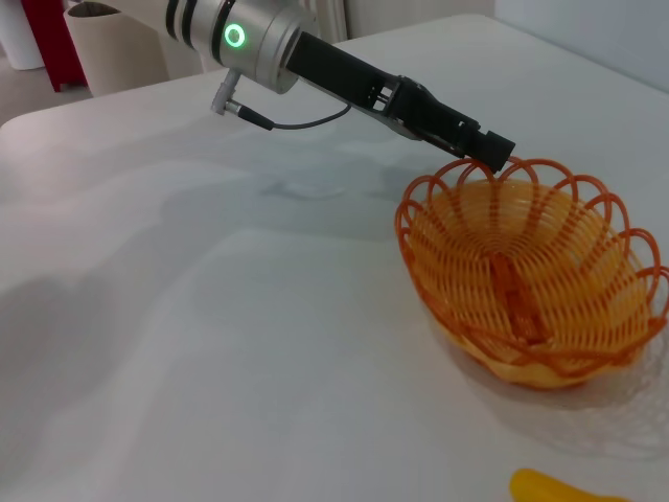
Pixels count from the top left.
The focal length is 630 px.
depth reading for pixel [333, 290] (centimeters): 38.9
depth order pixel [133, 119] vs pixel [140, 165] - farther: pixel [133, 119]
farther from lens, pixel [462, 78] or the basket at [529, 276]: pixel [462, 78]
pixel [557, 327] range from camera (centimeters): 33.0
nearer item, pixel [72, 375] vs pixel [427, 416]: pixel [427, 416]
